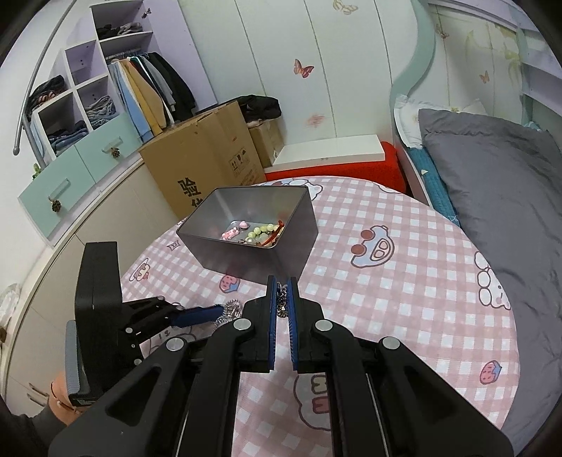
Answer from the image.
So how far away from us is the round counter @ 414,281 in this picture? Round it. Reply in plain English.
=> The camera is 18 centimeters from the round counter @ 414,281.
So how far away from us is the open grey metal tin @ 299,225 in this picture? Round it. Reply in plain English.
=> The camera is 22 centimeters from the open grey metal tin @ 299,225.
So how far away from us is the surface at 223,293 in this picture? Round it. Reply in plain English.
=> The camera is 24 centimeters from the surface at 223,293.
